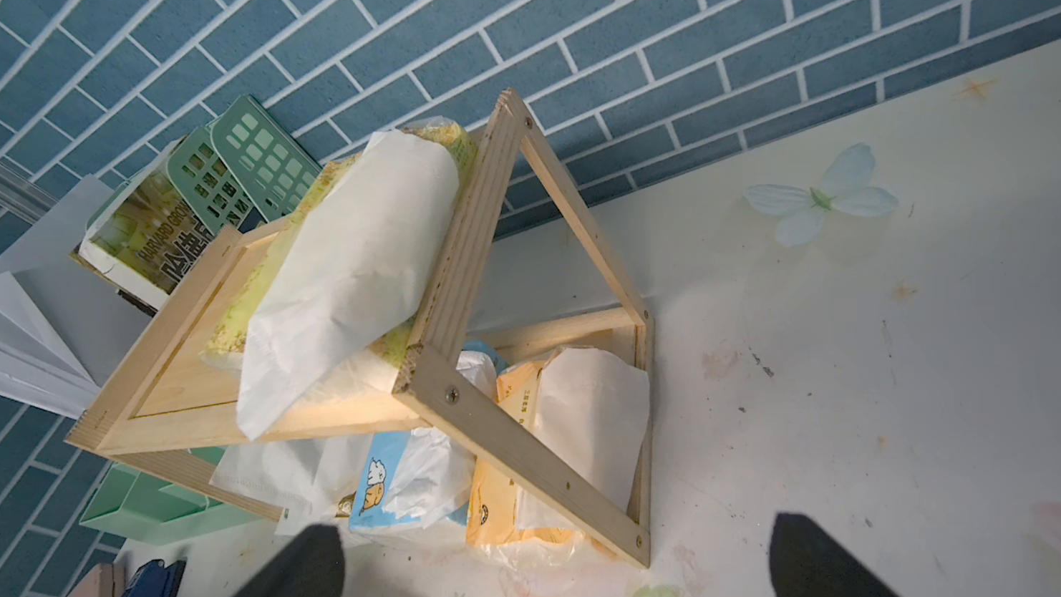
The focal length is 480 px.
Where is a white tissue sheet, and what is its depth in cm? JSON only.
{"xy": [347, 287], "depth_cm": 17.2}
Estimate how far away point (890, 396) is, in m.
0.304
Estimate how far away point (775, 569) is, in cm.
9.3
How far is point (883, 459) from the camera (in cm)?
28.6
